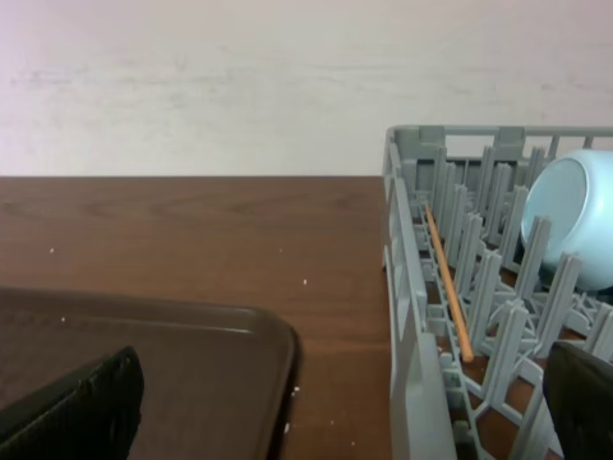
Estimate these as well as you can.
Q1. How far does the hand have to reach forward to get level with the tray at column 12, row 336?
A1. Along the gripper's pointing direction, the tray at column 12, row 336 lies ahead of the fingertips by 19.5 cm.

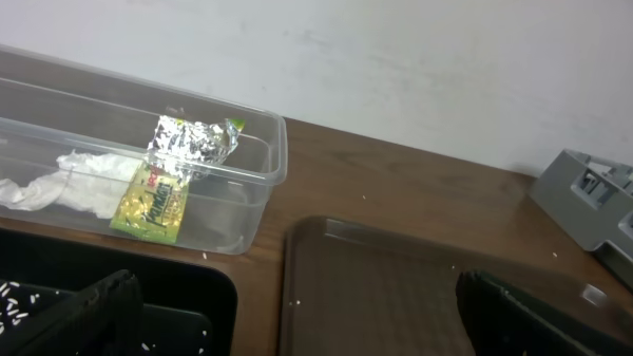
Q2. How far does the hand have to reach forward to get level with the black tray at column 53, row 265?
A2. Along the gripper's pointing direction, the black tray at column 53, row 265 lies ahead of the fingertips by 11.2 cm.

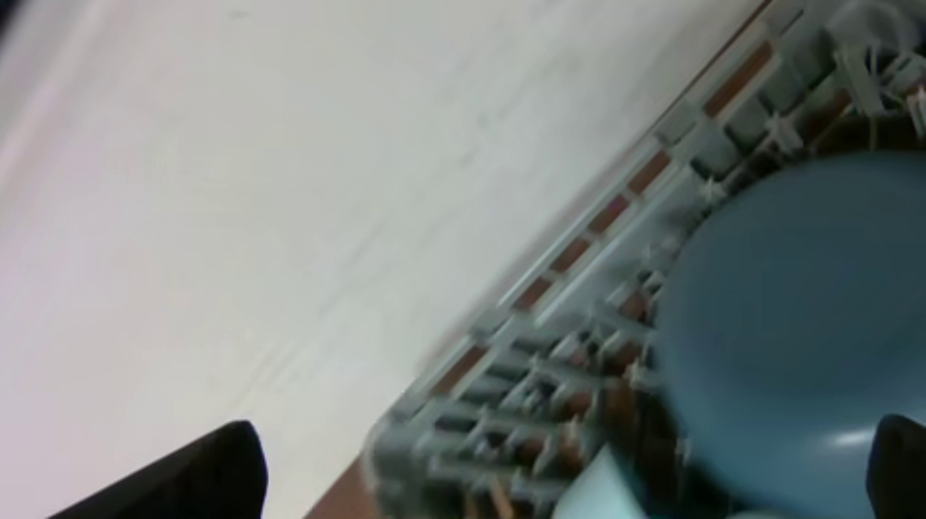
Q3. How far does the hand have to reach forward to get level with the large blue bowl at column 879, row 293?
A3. Along the gripper's pointing direction, the large blue bowl lies ahead of the fingertips by 16.1 cm.

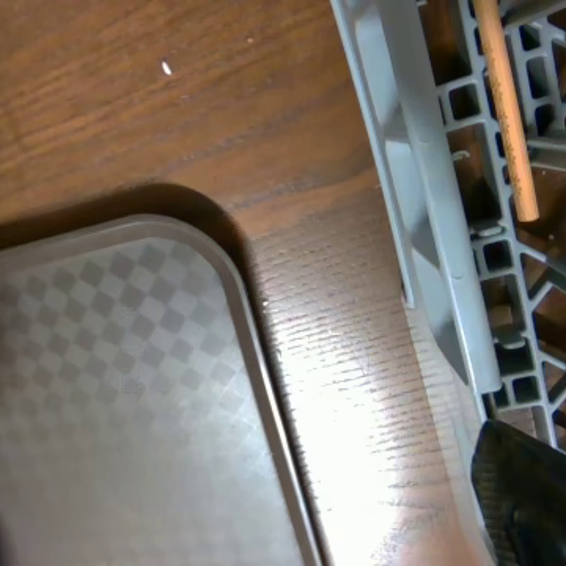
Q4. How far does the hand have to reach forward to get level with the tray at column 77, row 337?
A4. Along the gripper's pointing direction, the tray at column 77, row 337 lies ahead of the fingertips by 17.8 cm.

